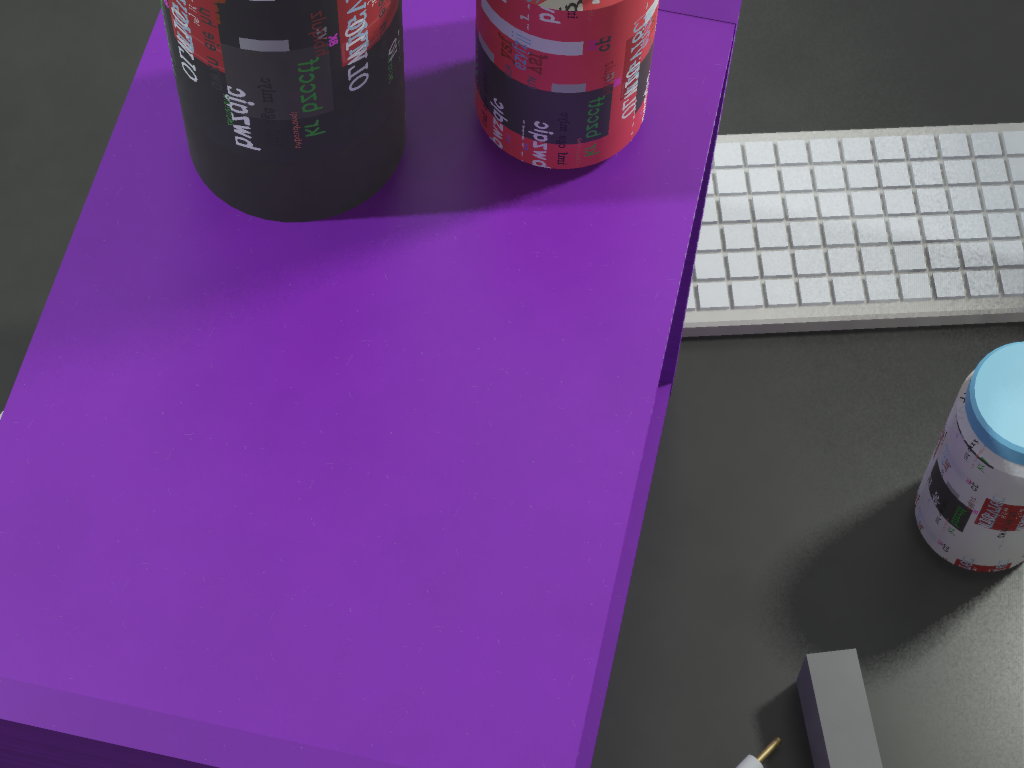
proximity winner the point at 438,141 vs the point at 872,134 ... point at 438,141
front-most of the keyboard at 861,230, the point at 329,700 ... point at 329,700
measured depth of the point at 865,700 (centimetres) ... 103.5
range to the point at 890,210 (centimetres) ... 120.2
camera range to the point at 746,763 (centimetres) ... 104.4
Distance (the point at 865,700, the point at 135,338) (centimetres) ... 43.1
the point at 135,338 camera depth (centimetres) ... 79.9
